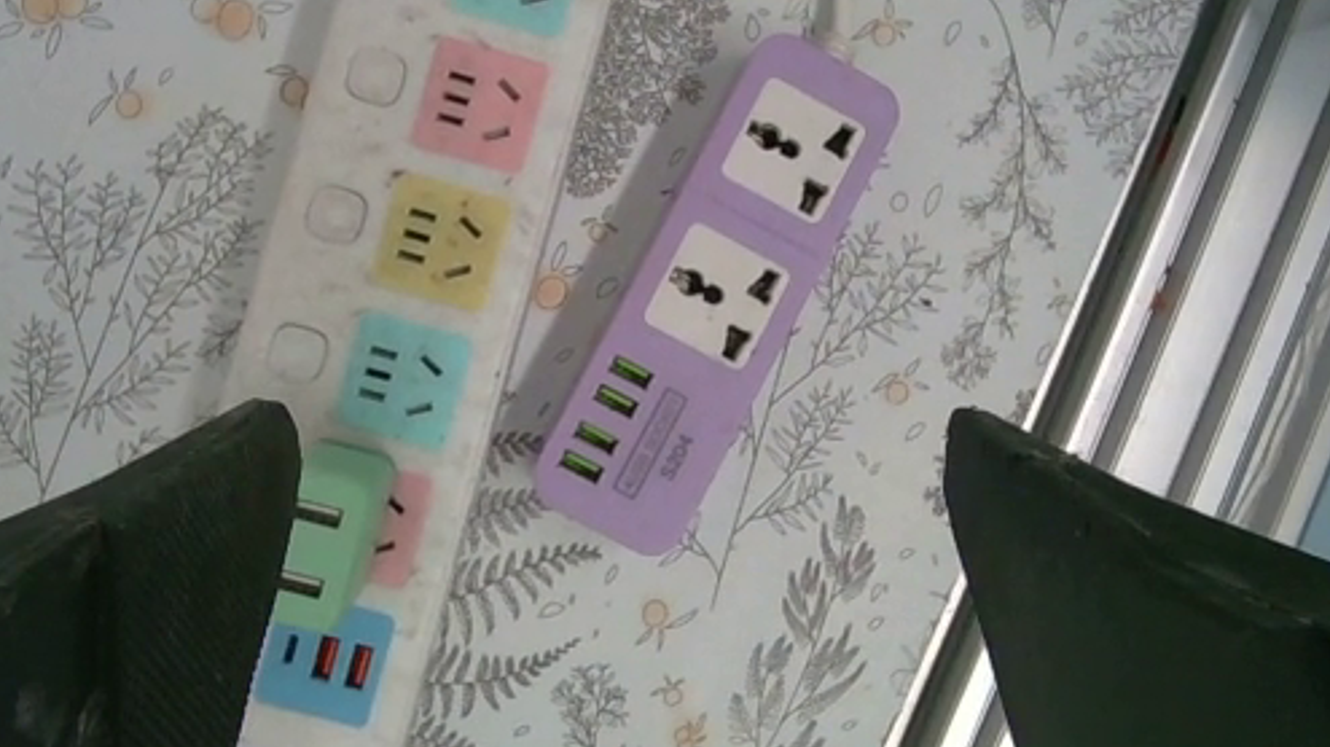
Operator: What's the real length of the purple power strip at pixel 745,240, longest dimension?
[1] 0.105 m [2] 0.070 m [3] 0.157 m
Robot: [3]
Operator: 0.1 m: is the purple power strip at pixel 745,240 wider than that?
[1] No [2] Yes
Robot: [1]
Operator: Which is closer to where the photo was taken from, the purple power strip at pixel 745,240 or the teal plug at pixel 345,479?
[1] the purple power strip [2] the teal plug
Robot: [2]
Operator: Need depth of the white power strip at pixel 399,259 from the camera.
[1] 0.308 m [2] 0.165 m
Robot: [1]
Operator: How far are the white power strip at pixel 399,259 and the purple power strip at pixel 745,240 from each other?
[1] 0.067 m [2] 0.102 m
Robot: [2]
